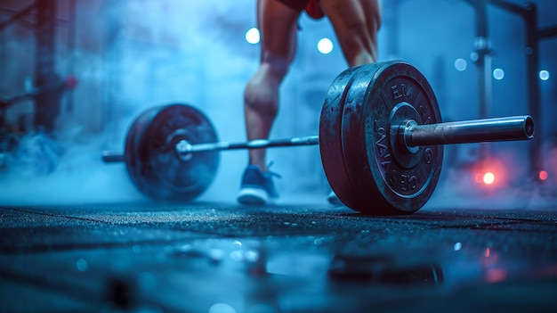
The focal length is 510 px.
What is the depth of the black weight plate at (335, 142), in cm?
126.0
